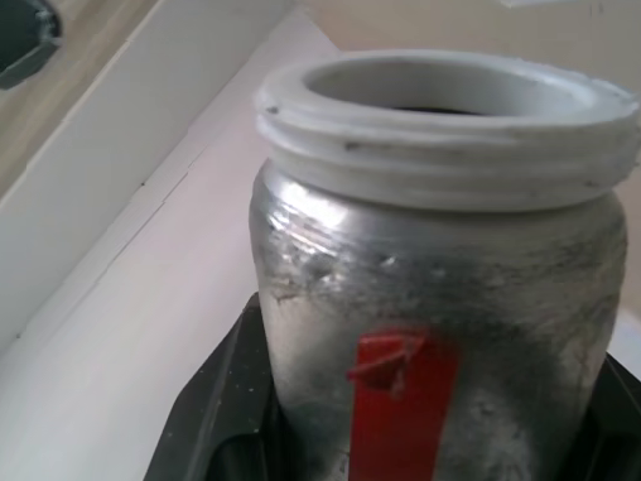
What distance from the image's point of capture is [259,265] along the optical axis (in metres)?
0.06

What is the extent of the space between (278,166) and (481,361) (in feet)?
0.10

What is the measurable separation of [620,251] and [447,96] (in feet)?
0.10

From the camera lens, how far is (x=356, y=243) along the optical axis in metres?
0.05

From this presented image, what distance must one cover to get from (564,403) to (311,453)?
0.03m

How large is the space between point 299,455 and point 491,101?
53 mm

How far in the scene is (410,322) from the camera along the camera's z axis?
53 mm

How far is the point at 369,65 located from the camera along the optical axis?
65 millimetres

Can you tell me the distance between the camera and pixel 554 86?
6.1 centimetres

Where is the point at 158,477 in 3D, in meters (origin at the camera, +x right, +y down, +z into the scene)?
(-0.018, 0.027, 0.055)

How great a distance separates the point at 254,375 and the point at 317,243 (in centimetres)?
2.2

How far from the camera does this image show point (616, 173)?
53 millimetres

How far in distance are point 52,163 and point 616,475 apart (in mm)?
988

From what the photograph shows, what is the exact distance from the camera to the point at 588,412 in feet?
0.20

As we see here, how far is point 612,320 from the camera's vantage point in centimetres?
5.9

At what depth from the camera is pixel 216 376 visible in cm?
6.6

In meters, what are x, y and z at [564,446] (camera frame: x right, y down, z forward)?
(0.031, 0.026, 0.060)

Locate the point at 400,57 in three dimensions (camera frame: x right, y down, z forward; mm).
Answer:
(10, -24, 65)
